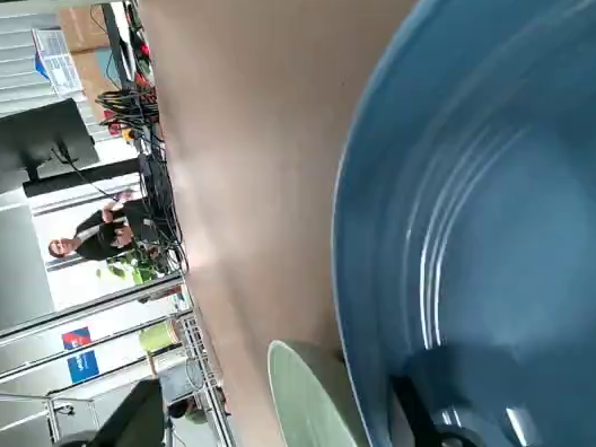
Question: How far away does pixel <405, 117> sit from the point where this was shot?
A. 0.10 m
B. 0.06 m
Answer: A.

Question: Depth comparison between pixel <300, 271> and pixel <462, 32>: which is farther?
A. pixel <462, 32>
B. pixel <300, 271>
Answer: B.

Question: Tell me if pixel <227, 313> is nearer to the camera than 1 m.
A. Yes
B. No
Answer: A.

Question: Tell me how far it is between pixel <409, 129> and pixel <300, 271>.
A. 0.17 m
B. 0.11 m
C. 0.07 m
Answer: A.

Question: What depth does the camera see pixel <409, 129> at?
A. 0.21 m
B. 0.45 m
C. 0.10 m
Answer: C.

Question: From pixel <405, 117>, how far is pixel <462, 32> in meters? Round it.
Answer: 0.02 m

